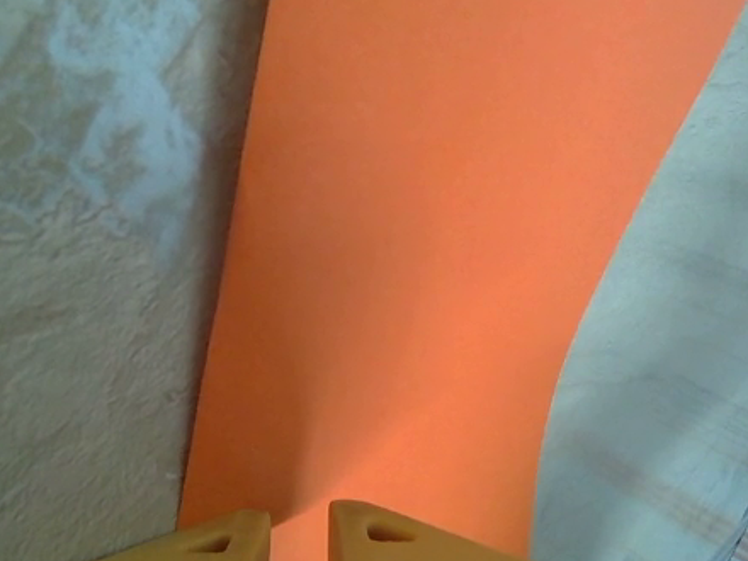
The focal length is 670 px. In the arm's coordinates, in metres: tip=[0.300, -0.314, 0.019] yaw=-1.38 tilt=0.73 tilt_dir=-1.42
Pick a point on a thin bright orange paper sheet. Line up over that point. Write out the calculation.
Thin bright orange paper sheet: at (487, 63)
Spot straight below the gripper: (288, 529)
Error right in the image ~ 0.031 m
Error up in the image ~ 0.060 m
Image right, in the arm's axes = (cos(yaw), sin(yaw)) = (cos(-1.38), sin(-1.38)) = (0.190, -0.982)
Image up, in the arm's axes = (-sin(yaw), cos(yaw)) = (0.982, 0.190)
Move = error right * image right + error up * image up = 0.031 * (0.190, -0.982) + 0.060 * (0.982, 0.190) = (0.065, -0.019) m
Target = tip + move = (0.300, -0.314) + (0.065, -0.019) = (0.365, -0.333) m
Length of the move = sqrt(0.065**2 + (-0.019)**2) = 0.068 m
Already lined up (within 0.02 m)? 0.068 >= 0.02, so no
